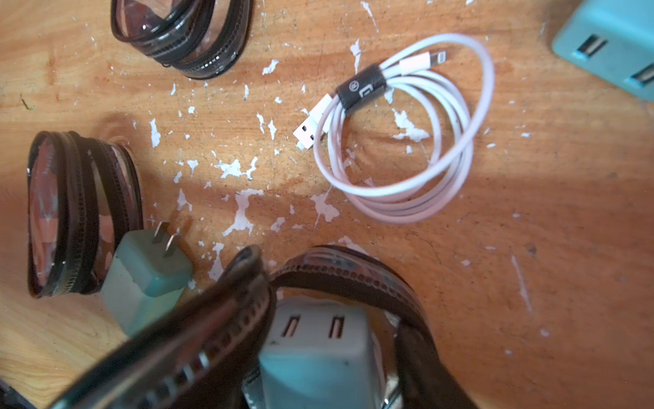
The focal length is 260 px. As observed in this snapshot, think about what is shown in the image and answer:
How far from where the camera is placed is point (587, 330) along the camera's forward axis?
10.1cm

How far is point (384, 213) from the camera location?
127mm

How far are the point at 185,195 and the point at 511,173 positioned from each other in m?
0.184

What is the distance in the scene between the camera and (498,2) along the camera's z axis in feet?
0.359

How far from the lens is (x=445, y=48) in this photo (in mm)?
117

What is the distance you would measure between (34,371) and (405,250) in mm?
335

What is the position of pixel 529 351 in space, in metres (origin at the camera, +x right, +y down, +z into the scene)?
(0.080, 0.054, 0.107)

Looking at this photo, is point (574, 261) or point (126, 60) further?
point (126, 60)

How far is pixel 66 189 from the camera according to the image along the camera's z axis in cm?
15.4

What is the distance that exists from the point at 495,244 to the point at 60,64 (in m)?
0.373

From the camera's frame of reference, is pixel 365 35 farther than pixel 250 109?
No

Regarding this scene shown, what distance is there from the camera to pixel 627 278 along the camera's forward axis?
0.317ft

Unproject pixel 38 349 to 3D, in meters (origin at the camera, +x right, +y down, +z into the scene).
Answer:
(-0.254, 0.118, 0.229)

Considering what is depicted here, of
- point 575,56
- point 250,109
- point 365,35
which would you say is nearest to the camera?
point 575,56

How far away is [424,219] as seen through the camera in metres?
0.120

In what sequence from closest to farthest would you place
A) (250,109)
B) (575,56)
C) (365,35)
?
(575,56), (365,35), (250,109)

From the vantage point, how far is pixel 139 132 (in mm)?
190

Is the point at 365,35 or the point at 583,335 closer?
the point at 583,335

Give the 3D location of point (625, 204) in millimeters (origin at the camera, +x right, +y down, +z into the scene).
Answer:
(109, 0, 96)

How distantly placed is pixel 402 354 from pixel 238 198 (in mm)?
116

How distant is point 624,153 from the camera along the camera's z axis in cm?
9.6

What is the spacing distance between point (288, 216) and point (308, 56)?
85mm

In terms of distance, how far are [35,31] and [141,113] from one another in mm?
201
